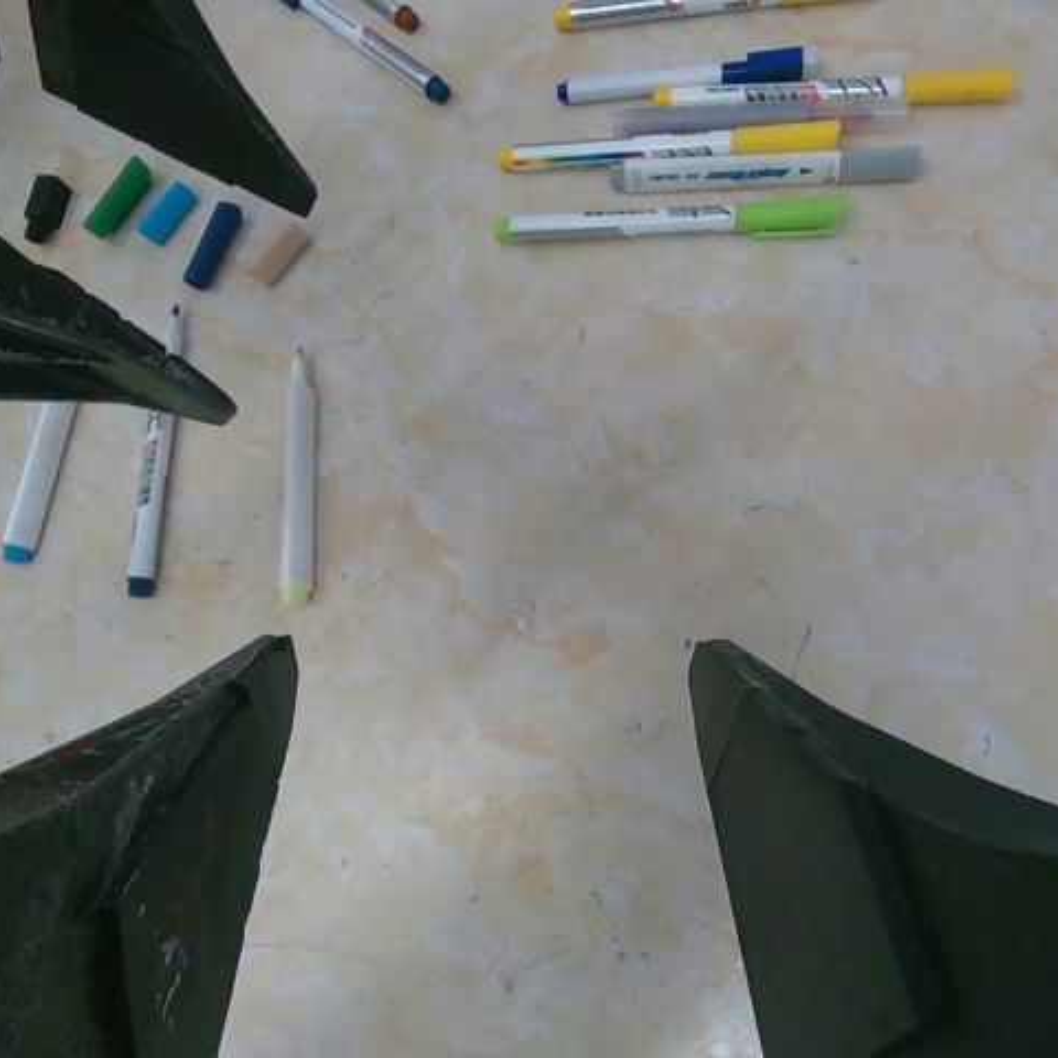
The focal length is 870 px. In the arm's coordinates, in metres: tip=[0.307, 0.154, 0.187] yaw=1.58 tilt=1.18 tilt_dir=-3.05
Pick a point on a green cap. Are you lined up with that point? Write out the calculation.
Green cap: pixel (790, 219)
Spot straight below the gripper: (583, 733)
Gap right in the image ≈ 0.087 m
Gap up in the image ≈ 0.197 m
Image right, in the arm's axes = (cos(yaw), sin(yaw)) = (cos(1.58), sin(1.58)) = (-0.009, 1.000)
Image up, in the arm's axes = (-sin(yaw), cos(yaw)) = (-1.000, -0.009)
Move = gap right * image right + gap up * image up = 0.087 * (-0.009, 1.000) + 0.197 * (-1.000, -0.009) = (-0.198, 0.085) m
Target = tip + move = (0.307, 0.154) + (-0.198, 0.085) = (0.109, 0.239) m
Distance to move = sqrt((-0.198)^2 + 0.085^2) = 0.215 m
Lined up (within 0.02 m)? 0.215 >= 0.02, so no
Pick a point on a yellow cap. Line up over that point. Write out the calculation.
Yellow cap: pixel (962, 87)
Spot straight below the gripper: (583, 733)
Gap right in the image ≈ 0.158 m
Gap up in the image ≈ 0.250 m
Image right, in the arm's axes = (cos(yaw), sin(yaw)) = (cos(1.58), sin(1.58)) = (-0.009, 1.000)
Image up, in the arm's axes = (-sin(yaw), cos(yaw)) = (-1.000, -0.009)
Move = gap right * image right + gap up * image up = 0.158 * (-0.009, 1.000) + 0.250 * (-1.000, -0.009) = (-0.251, 0.156) m
Target = tip + move = (0.307, 0.154) + (-0.251, 0.156) = (0.056, 0.310) m
Distance to move = sqrt((-0.251)^2 + 0.156^2) = 0.296 m
Lined up before the move (within 0.02 m)? 0.296 >= 0.02, so no
